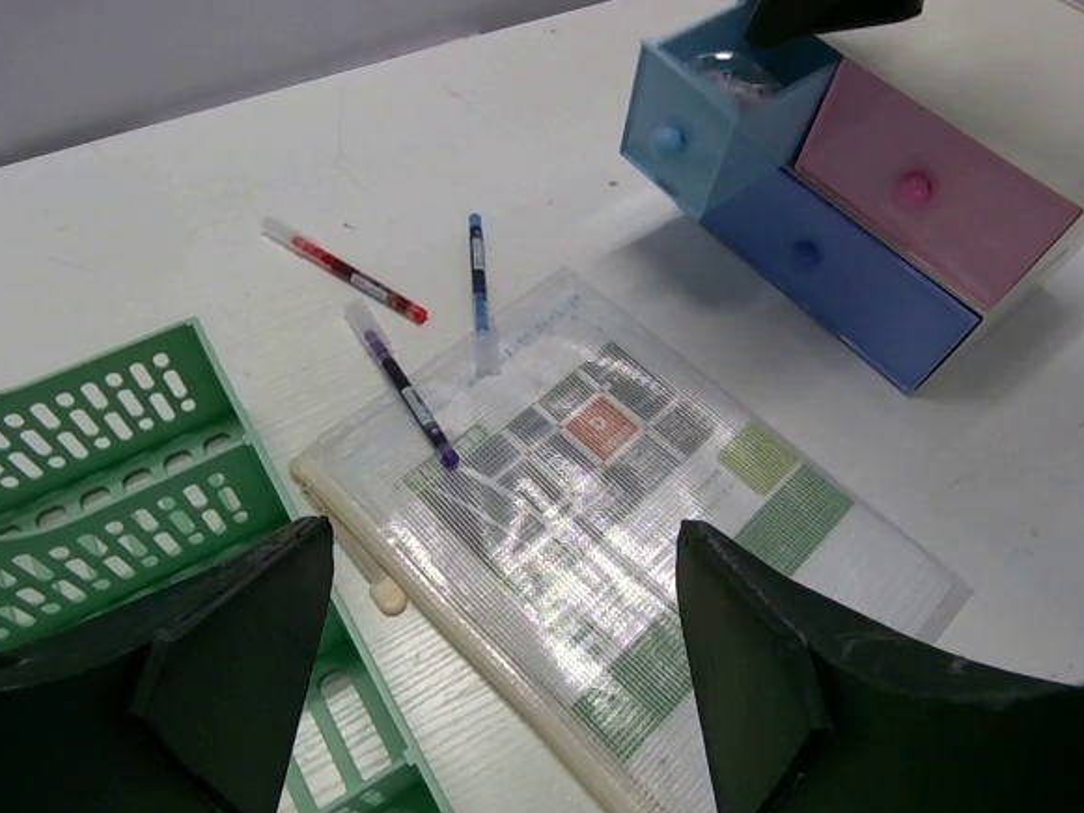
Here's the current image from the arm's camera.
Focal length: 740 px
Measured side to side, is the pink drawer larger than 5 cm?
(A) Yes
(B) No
(A) Yes
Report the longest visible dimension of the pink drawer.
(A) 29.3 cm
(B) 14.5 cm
(B) 14.5 cm
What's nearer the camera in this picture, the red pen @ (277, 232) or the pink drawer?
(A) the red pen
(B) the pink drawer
(B) the pink drawer
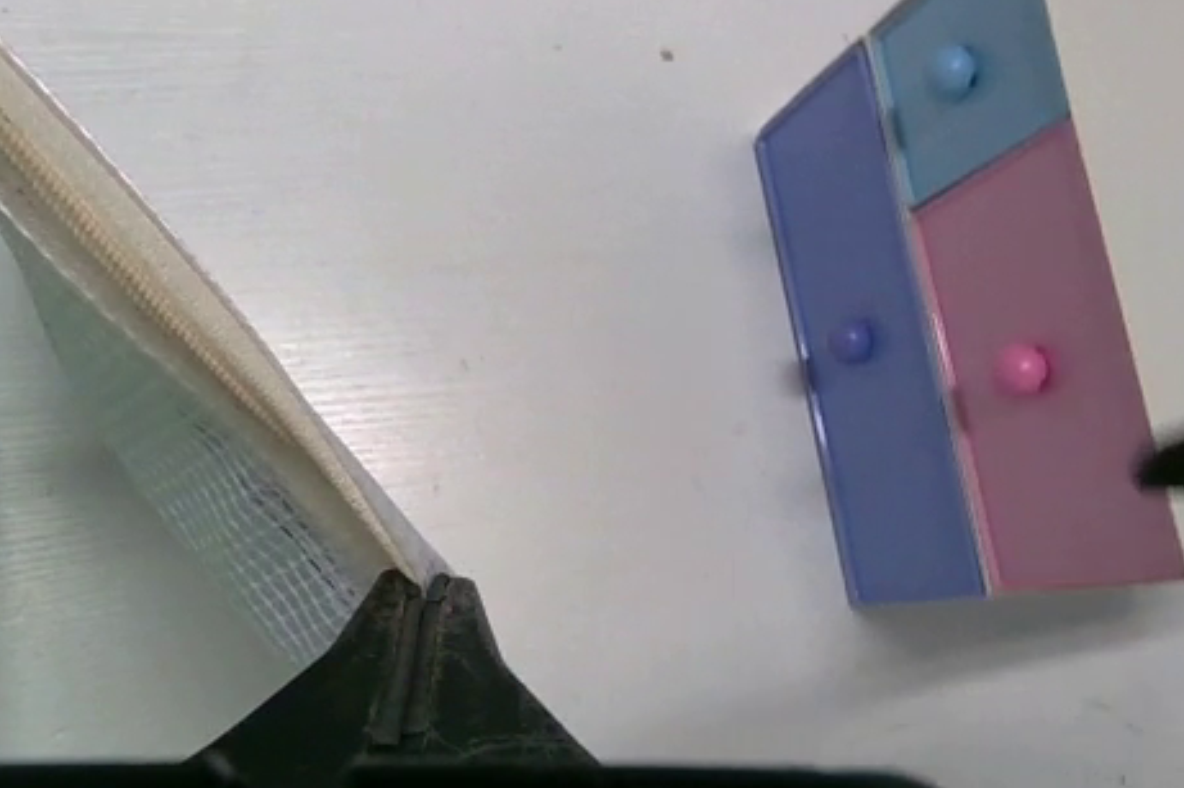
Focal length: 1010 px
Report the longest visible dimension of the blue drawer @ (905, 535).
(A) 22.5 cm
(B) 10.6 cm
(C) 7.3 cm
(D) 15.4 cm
(A) 22.5 cm
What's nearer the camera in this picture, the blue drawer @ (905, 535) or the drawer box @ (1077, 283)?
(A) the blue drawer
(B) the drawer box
(B) the drawer box
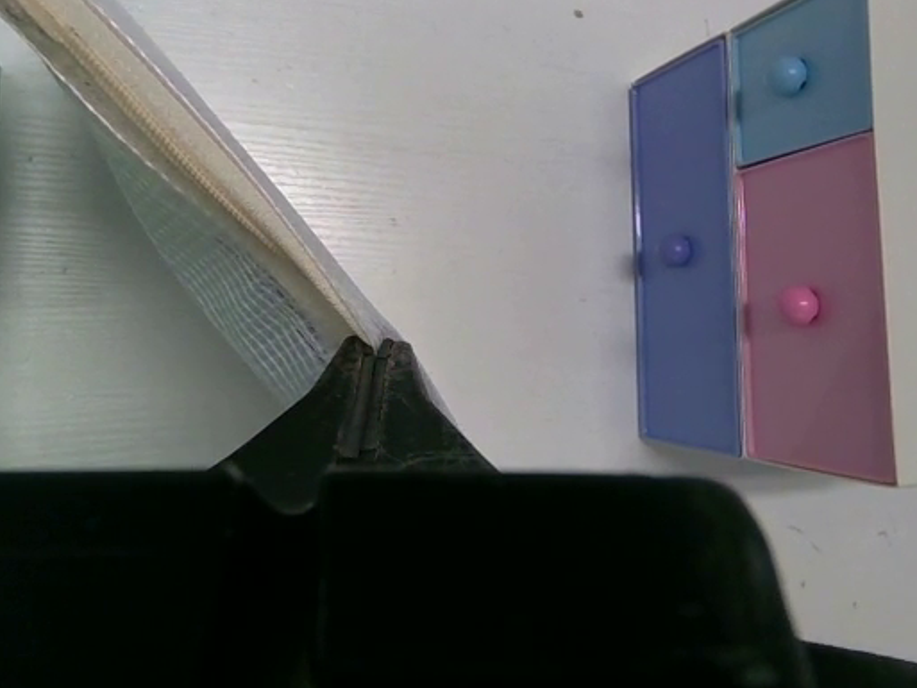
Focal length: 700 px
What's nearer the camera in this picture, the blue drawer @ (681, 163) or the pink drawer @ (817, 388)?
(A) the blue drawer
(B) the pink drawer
(B) the pink drawer
